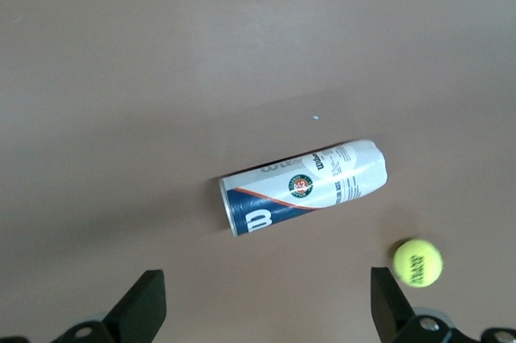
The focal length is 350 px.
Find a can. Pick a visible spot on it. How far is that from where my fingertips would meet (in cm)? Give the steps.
Where the fingertips would meet: pixel (268, 273), depth ≈ 16.4 cm
Can: pixel (266, 195), depth ≈ 41.6 cm
Ahead = object depth - fingertip depth = 41.6 - 16.4 = 25.2 cm
Right of the fingertips ≈ -1.9 cm
Down from the fingertips ≈ -0.2 cm
Total distance = sqrt(ahead^2 + right^2 + down^2) = sqrt(25.2^2 + (-1.9)^2 + (-0.2)^2) = 25.3 cm
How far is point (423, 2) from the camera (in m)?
0.488
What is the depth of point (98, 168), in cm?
43.1
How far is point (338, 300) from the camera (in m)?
0.554
